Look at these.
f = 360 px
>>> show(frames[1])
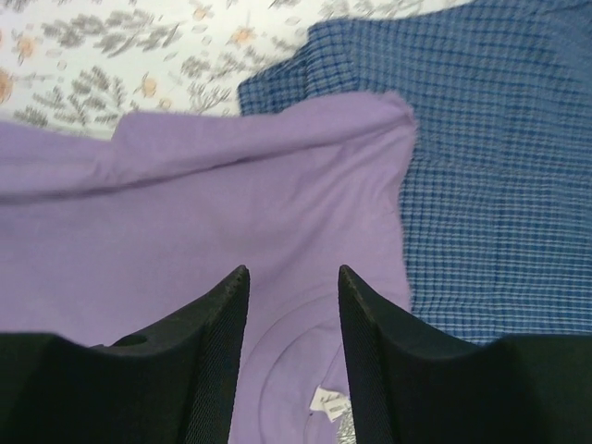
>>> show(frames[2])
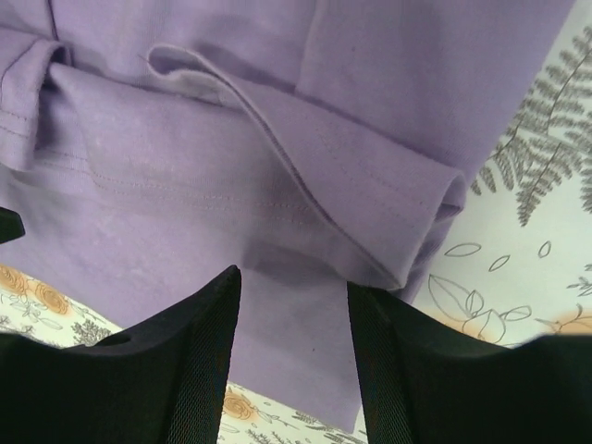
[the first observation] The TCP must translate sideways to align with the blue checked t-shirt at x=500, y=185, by 17.1 cm to the right.
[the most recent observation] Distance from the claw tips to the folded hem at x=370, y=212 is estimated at 5.4 cm.
